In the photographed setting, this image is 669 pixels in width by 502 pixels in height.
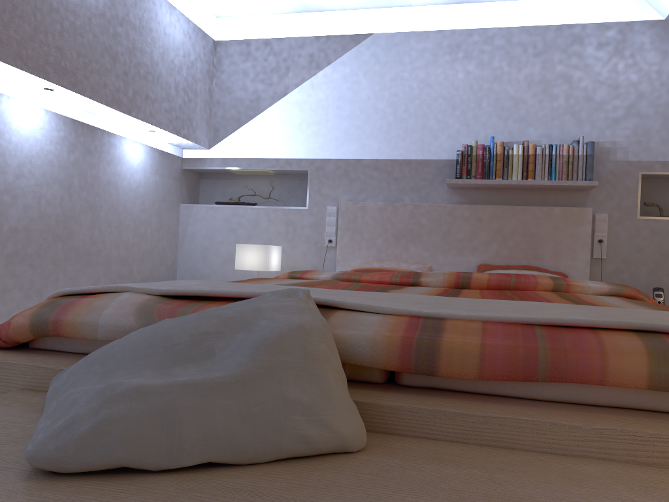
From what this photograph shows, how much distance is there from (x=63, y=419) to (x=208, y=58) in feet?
13.0

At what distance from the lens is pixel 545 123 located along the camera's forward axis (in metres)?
3.83

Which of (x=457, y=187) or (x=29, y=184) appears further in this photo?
(x=457, y=187)

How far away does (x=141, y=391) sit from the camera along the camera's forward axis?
2.71ft

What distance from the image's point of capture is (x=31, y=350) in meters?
1.34

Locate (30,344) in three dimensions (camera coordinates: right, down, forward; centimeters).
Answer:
(-71, 22, 136)

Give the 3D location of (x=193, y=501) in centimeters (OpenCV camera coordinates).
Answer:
(-17, 30, 70)

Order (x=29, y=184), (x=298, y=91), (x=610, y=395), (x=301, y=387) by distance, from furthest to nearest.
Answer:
(x=298, y=91) > (x=29, y=184) > (x=610, y=395) > (x=301, y=387)

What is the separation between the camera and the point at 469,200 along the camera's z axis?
3.94m

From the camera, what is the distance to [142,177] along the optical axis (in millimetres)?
3950

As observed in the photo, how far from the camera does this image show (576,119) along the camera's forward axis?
3785 millimetres

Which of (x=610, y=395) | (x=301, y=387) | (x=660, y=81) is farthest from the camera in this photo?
(x=660, y=81)

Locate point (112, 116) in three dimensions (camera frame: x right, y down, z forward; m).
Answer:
(-1.32, -0.80, 3.43)

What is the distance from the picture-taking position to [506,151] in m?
3.71

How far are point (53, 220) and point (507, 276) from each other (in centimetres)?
241

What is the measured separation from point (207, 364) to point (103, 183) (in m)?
2.95

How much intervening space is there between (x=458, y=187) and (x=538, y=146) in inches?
23.0

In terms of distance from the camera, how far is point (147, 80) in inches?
140

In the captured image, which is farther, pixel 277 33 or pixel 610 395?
pixel 277 33

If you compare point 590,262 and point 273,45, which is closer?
point 590,262

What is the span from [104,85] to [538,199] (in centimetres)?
275

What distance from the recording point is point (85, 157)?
11.1 ft

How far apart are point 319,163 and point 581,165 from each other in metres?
1.76
